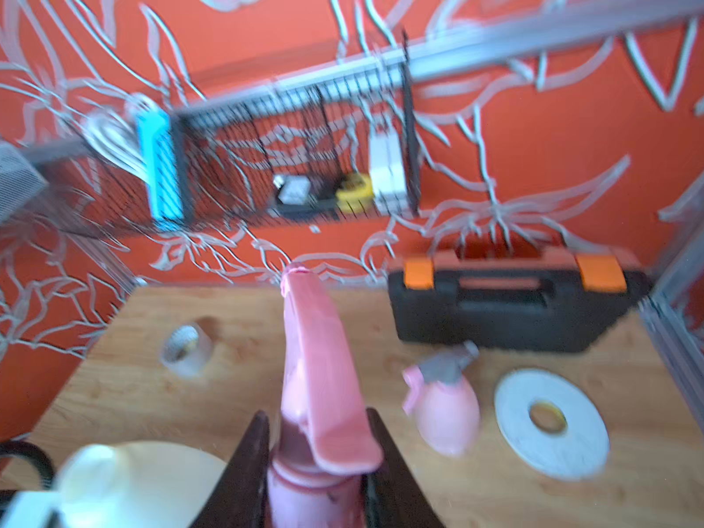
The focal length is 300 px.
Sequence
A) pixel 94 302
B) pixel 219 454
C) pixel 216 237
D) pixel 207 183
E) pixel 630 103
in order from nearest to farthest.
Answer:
pixel 630 103
pixel 219 454
pixel 207 183
pixel 216 237
pixel 94 302

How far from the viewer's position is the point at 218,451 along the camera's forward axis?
478 millimetres

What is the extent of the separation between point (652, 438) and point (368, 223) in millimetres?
461

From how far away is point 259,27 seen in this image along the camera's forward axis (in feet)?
1.18

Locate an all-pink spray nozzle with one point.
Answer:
(315, 357)

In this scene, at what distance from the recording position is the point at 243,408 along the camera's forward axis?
1.700 feet

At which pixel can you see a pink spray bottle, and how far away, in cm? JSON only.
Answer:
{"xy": [445, 412], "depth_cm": 35.4}

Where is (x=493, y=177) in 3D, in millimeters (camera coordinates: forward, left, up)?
(479, -212, 124)

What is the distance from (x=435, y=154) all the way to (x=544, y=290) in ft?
0.74

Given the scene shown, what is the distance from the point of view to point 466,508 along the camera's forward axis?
39.5cm

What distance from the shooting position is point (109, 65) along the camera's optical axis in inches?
16.02

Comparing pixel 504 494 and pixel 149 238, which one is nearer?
pixel 504 494

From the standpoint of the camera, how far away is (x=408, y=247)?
0.60 meters

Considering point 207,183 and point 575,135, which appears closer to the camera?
point 575,135

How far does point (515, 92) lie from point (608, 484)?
45.5 cm

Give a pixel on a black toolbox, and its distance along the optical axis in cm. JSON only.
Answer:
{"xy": [511, 310], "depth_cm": 39.7}

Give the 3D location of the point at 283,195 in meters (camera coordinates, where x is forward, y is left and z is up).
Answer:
(0.398, 0.098, 0.089)

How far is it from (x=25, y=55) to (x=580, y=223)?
36.48 inches

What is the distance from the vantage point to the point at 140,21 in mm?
364

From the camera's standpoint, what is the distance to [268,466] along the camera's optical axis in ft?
0.26
